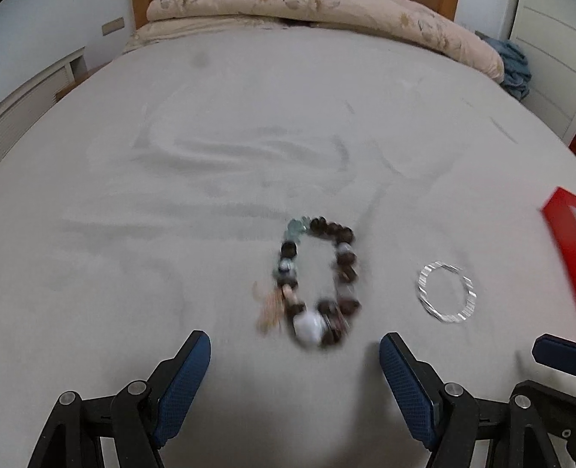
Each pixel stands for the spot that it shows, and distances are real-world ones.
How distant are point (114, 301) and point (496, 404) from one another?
189 mm

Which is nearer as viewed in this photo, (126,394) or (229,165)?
(126,394)

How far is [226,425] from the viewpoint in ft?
0.298

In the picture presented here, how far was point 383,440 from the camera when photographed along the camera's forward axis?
0.281 feet

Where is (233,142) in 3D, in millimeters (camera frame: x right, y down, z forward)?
(-48, -83, 222)

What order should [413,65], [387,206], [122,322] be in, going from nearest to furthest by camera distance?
[122,322]
[387,206]
[413,65]

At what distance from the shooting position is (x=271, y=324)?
12.2cm

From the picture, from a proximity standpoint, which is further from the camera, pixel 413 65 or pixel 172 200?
pixel 413 65

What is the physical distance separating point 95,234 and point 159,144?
4.39 inches

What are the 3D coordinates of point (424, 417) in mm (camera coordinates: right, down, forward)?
(42, 55, 58)

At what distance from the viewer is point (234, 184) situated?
0.607ft

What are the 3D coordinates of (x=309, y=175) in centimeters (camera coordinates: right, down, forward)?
(1.6, -4.4, 19.3)

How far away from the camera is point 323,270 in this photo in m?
0.142

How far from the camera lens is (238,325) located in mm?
122

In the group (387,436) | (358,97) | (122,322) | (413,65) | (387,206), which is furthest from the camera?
(413,65)

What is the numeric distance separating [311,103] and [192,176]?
6.78 inches

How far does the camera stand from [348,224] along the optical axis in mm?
163

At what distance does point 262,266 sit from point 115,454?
133 millimetres

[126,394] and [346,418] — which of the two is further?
[346,418]

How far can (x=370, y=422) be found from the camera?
0.301ft

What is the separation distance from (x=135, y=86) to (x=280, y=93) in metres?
0.309

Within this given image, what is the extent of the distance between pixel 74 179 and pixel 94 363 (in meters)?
0.202

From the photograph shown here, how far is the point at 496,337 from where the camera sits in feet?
0.373
